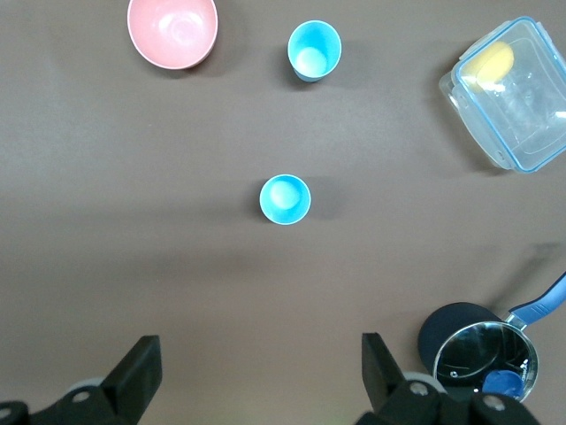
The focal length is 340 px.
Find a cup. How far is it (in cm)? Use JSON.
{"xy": [315, 44], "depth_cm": 54.1}
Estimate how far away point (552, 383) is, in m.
0.652
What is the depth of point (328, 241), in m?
0.612
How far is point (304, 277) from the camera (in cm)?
62.4
